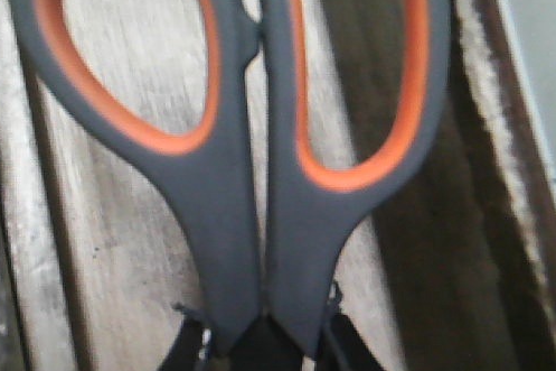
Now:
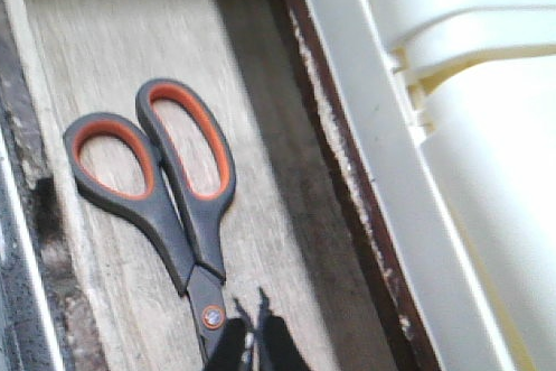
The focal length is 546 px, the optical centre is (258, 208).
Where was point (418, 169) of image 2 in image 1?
out of view
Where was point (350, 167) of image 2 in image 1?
[510, 151]
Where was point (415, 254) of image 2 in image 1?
out of view
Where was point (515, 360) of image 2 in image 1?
out of view
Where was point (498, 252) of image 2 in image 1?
out of view
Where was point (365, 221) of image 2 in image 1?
[524, 253]
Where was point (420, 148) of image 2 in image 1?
out of view
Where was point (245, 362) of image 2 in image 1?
on the gripper
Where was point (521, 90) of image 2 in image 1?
out of view
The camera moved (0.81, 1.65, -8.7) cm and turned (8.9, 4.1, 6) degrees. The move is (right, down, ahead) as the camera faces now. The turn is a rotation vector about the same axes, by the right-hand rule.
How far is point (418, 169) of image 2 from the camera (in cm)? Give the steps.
Match in image 1: out of view, so can't triangulate
Depth by eye ≈ 18.0 cm
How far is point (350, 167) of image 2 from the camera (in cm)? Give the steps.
Match in image 1: (510, 151)
Lens distortion: small
Corrected for the turn = (510, 151) rotated by (-8.9, -4.1, -6) degrees = (460, 213)
Parallax in x = 460 - 350 = 110 px
Pixels from centre = 460 - 258 = 202 px
Depth = (focal length × move right - pixels from centre × move ahead) / parallax = (546 × 0.81 - 202 × (-8.7)) / 110 = (442.26 - (-1757.4)) / 110 = 2199.66 / 110 = 20.0 cm
